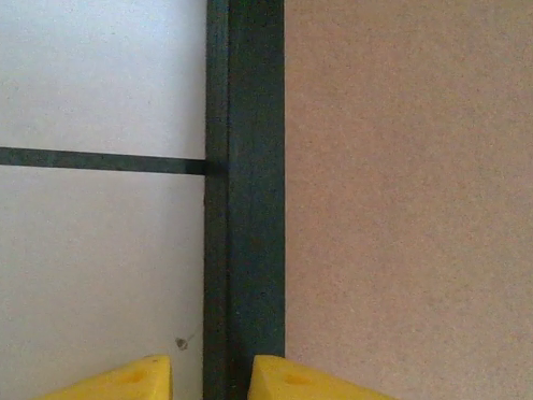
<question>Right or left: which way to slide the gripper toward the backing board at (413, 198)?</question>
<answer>Right</answer>
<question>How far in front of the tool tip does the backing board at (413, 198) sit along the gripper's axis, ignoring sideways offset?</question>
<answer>54 mm</answer>
